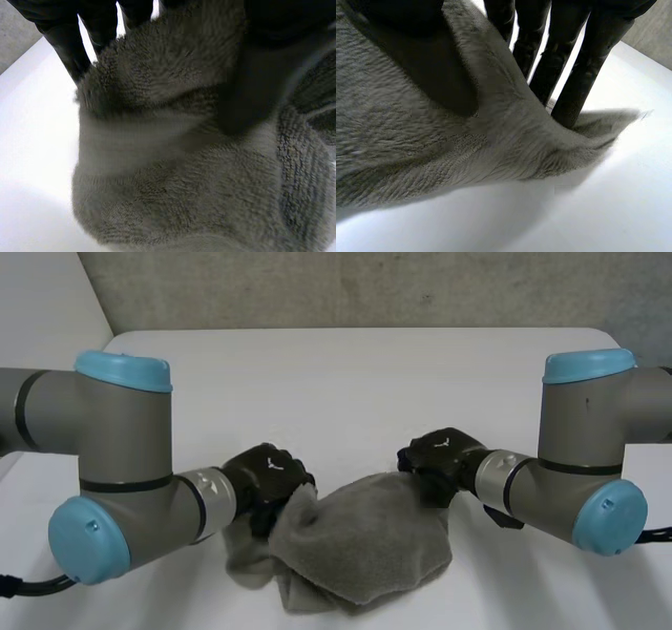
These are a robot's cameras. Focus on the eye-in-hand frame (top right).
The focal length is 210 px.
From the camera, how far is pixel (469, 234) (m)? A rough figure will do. I'd estimate 0.12m.
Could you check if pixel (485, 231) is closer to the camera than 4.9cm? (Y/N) N.
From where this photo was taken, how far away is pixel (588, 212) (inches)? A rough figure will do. The camera is 6in from pixel (588, 212).
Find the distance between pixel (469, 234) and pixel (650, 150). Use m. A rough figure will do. Roughly 0.20m in a straight line.
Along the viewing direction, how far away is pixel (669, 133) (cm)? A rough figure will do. It's about 25cm away.
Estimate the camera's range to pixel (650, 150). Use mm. It's about 215mm away.
